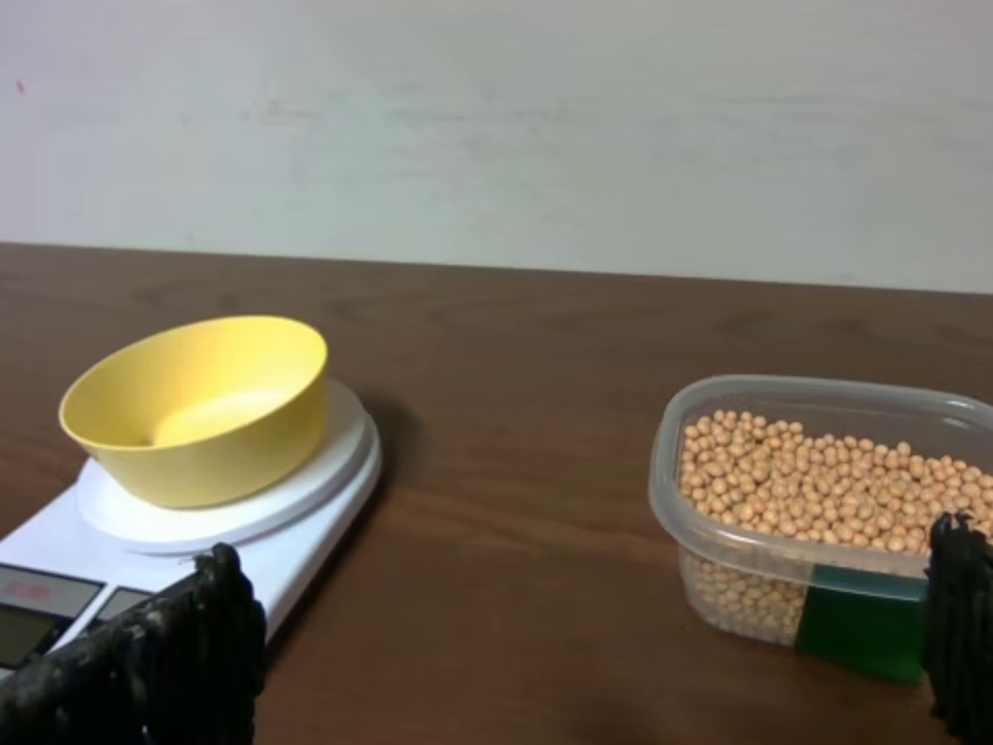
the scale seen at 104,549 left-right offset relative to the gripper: 21.8 cm left
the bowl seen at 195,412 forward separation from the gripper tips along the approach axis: 24.9 cm
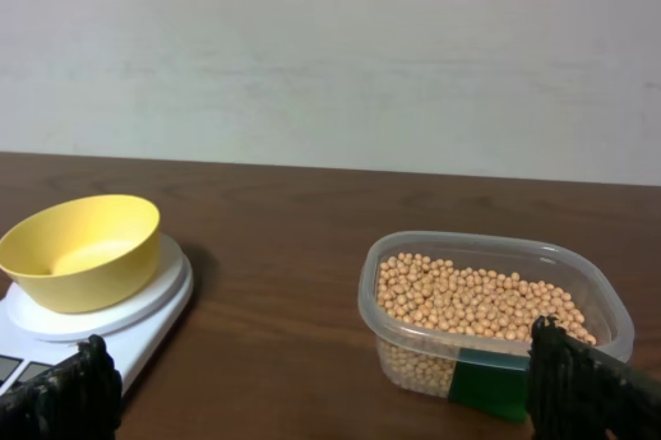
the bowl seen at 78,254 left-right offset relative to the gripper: 20.7 cm left
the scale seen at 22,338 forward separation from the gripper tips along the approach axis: 17.2 cm
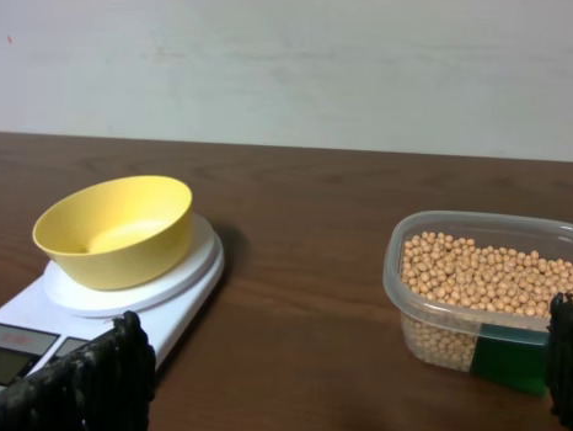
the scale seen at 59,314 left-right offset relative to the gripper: 21.8 cm left
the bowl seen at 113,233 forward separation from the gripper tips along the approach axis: 24.9 cm
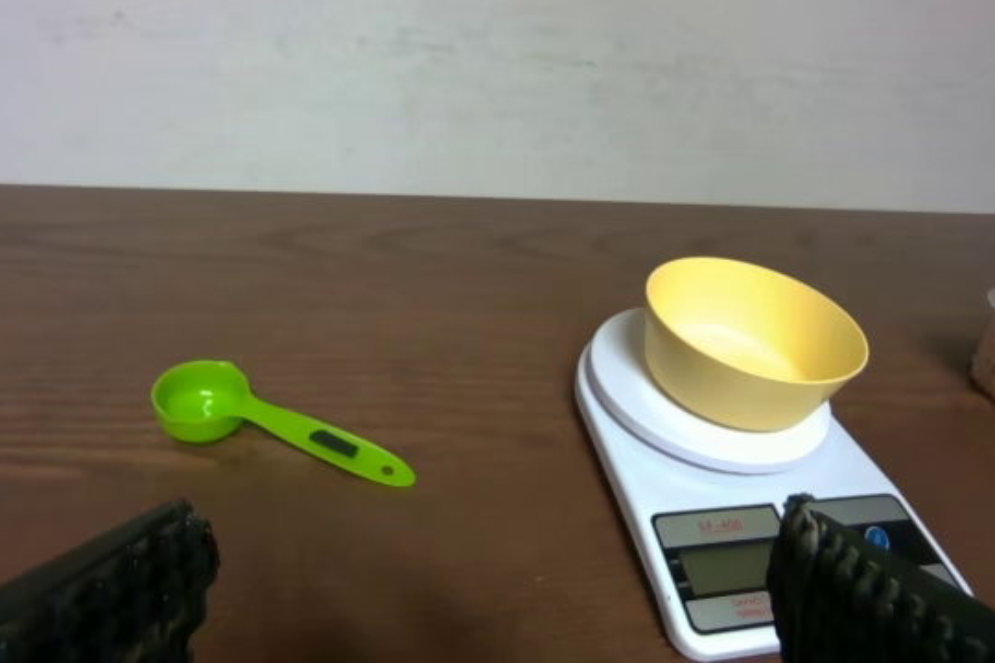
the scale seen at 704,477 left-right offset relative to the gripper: 10.5 cm right
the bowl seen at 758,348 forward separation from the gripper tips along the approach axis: 25.6 cm
